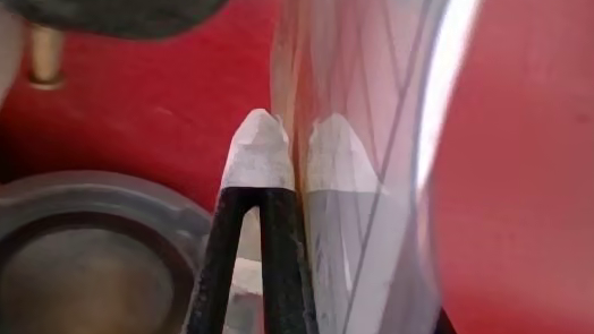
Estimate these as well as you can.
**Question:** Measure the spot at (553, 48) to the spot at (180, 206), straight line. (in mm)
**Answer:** 125

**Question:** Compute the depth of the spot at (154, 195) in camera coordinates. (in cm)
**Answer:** 24.8

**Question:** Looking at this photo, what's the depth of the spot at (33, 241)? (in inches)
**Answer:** 8.9

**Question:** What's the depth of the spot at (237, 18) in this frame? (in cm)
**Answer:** 21.3

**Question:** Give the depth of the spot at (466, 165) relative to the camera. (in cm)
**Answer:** 22.4

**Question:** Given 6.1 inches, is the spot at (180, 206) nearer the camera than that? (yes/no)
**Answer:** No.

